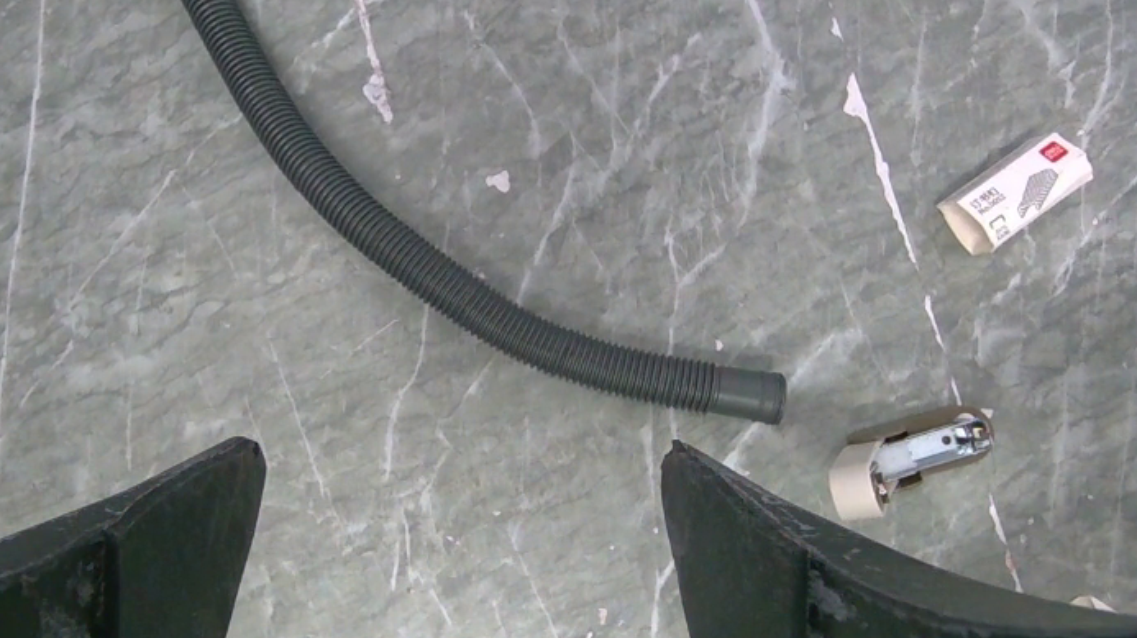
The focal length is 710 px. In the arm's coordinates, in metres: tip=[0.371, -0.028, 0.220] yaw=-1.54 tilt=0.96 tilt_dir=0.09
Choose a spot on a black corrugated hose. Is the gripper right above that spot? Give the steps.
Black corrugated hose: at (684, 384)
Going straight down, the gripper lands at: (514, 433)
Gap right in the picture ≈ 0.080 m
Gap up in the picture ≈ 0.025 m
Picture right, in the arm's axes = (cos(yaw), sin(yaw)) = (cos(-1.54), sin(-1.54)) = (0.031, -1.000)
Picture up, in the arm's axes = (-sin(yaw), cos(yaw)) = (1.000, 0.031)
Move = gap right × picture right + gap up × picture up = 0.080 × (0.031, -1.000) + 0.025 × (1.000, 0.031) = (0.027, -0.079) m
Goal = tip + move = (0.371, -0.028) + (0.027, -0.079) = (0.398, -0.107) m
Length of the move = √(0.027² + (-0.079)²) = 0.083 m
Lined up (within 0.02 m)? 0.083 ≥ 0.02, so no
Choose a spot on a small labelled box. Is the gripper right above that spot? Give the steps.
Small labelled box: at (1042, 174)
Going straight down, the gripper lands at: (514, 433)
Gap right in the picture ≈ 0.239 m
Gap up in the picture ≈ 0.120 m
Picture right, in the arm's axes = (cos(yaw), sin(yaw)) = (cos(-1.54), sin(-1.54)) = (0.031, -1.000)
Picture up, in the arm's axes = (-sin(yaw), cos(yaw)) = (1.000, 0.031)
Move = gap right × picture right + gap up × picture up = 0.239 × (0.031, -1.000) + 0.120 × (1.000, 0.031) = (0.127, -0.235) m
Goal = tip + move = (0.371, -0.028) + (0.127, -0.235) = (0.498, -0.263) m
Length of the move = √(0.127² + (-0.235)²) = 0.267 m
Lined up (within 0.02 m)? 0.267 ≥ 0.02, so no
